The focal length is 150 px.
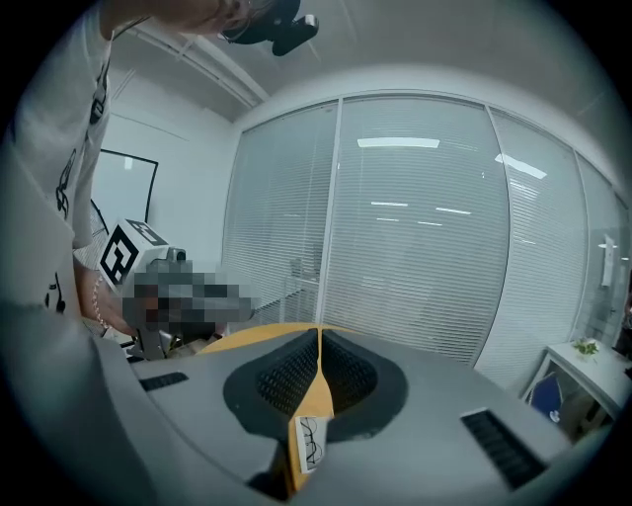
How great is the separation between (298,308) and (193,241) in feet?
4.472

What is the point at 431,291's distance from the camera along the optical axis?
2.312ft

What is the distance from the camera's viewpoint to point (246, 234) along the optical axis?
134.5cm

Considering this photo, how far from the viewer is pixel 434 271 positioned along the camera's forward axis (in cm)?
70.7

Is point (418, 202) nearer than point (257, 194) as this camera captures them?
Yes

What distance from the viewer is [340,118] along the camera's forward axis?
104.1cm

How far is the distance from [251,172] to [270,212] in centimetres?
63.4

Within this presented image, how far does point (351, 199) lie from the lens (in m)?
0.952

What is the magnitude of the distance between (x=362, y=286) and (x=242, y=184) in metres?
1.580

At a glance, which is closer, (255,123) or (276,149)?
(276,149)

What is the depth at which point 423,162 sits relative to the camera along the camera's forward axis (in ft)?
2.519

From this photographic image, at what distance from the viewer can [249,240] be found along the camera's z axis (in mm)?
1318

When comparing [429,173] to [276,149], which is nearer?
[429,173]

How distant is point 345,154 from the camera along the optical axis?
999mm

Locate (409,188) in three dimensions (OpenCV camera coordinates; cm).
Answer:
(57.1, -40.7, 80.1)

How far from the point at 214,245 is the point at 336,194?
146.7cm

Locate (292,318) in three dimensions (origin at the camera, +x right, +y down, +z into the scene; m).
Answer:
(-0.181, 0.480, 1.044)

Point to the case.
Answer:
[307,440]
